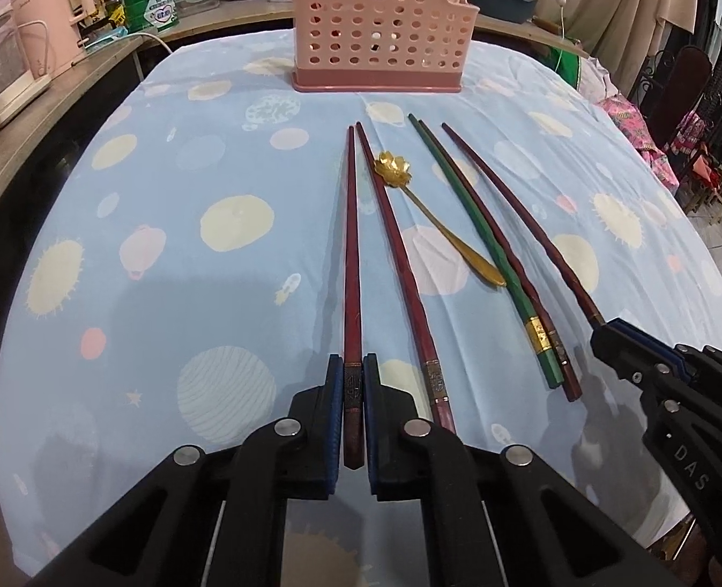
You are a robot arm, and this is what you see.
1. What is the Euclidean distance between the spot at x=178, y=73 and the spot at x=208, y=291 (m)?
about 0.354 m
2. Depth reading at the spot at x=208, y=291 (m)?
about 0.161 m
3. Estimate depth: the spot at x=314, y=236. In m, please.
about 0.183 m
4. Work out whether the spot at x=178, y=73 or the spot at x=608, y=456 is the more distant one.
the spot at x=178, y=73
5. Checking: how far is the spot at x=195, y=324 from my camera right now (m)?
about 0.151 m
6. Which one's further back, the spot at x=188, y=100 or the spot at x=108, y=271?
the spot at x=188, y=100
